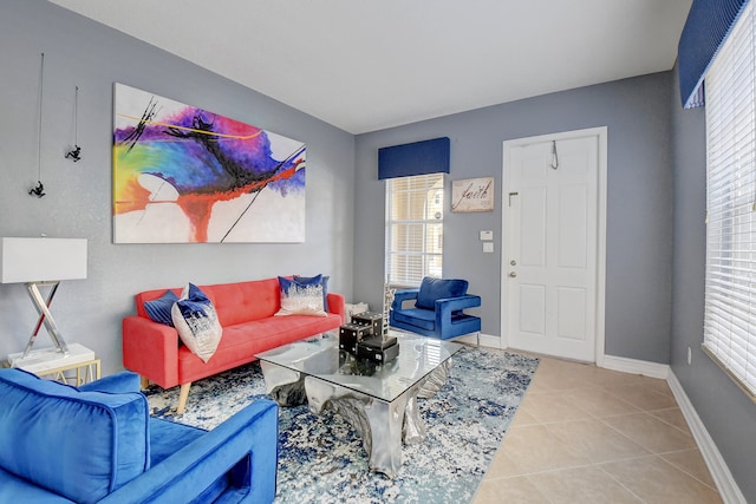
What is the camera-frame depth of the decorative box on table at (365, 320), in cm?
229.9
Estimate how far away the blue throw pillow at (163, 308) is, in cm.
249.6
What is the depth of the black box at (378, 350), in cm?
215.6
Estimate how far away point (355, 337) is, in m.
2.264
